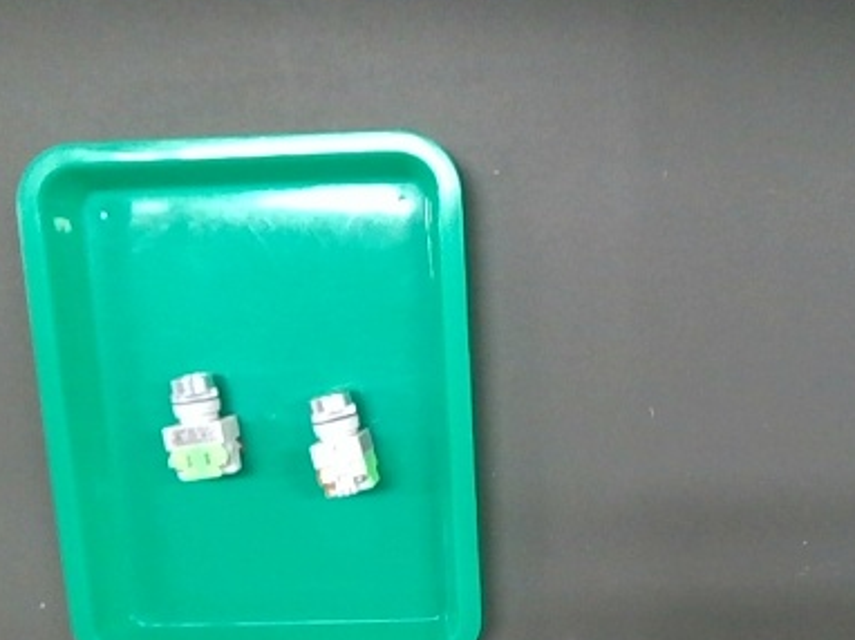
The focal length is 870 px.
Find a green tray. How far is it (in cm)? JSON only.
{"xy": [280, 265], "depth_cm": 53.9}
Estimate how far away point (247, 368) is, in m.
0.551
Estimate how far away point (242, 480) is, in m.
0.564
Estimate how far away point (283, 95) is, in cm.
52.3
